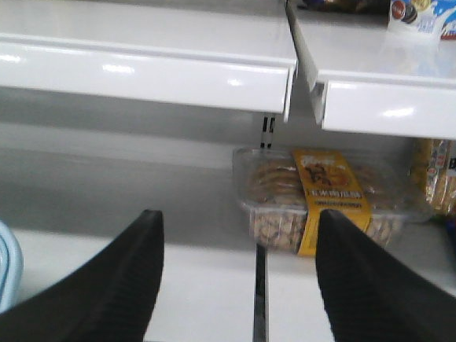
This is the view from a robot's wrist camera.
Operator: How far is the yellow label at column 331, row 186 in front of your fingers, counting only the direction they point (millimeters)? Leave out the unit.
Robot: 318
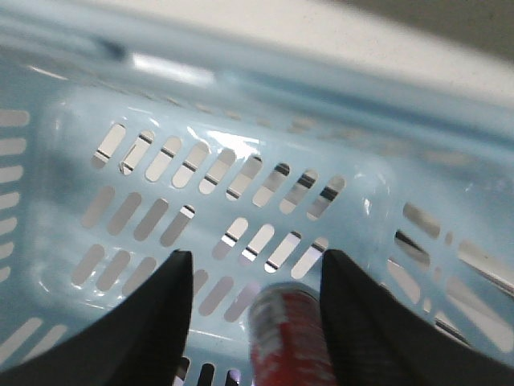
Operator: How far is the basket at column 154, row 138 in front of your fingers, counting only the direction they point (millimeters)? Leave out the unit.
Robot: 142
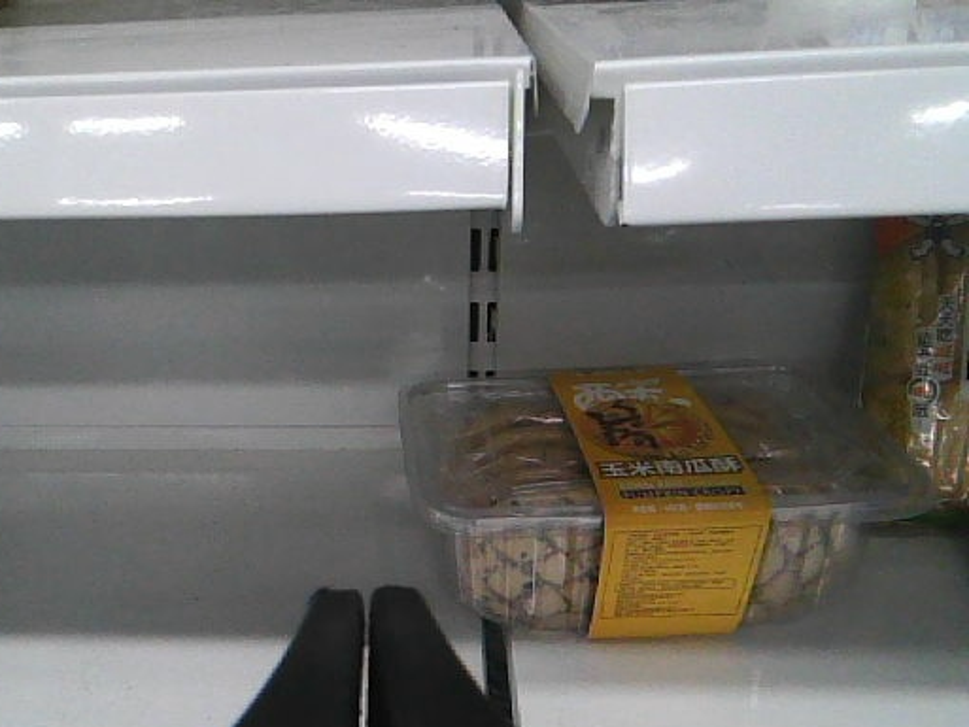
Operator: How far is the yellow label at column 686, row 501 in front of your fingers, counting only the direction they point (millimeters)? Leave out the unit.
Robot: 262
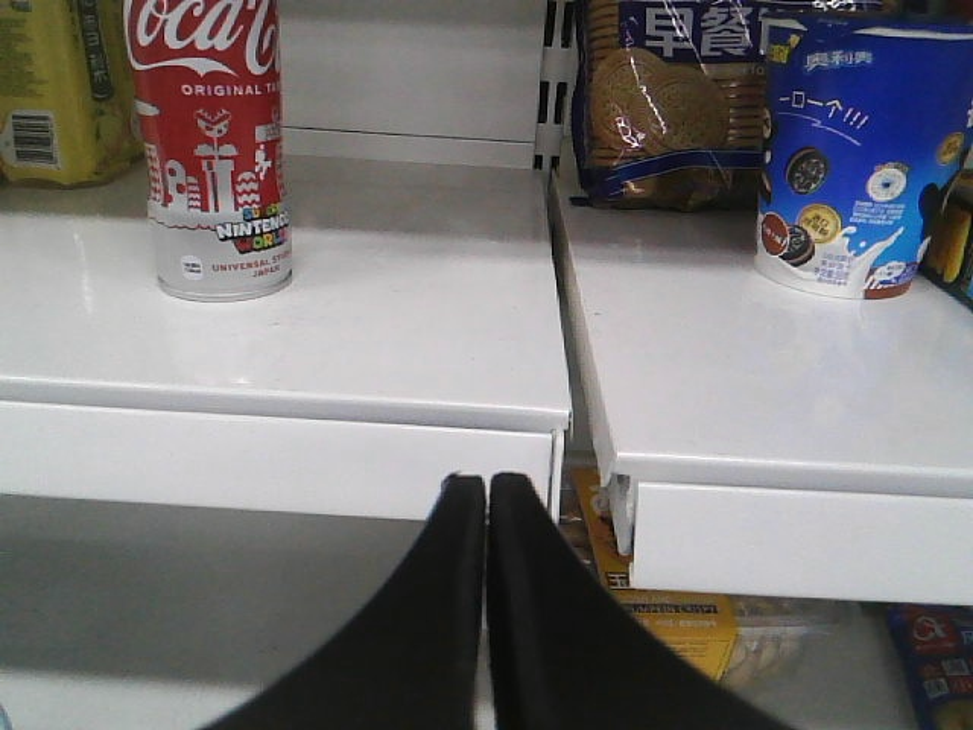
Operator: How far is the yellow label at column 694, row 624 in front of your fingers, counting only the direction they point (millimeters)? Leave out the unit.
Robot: 229
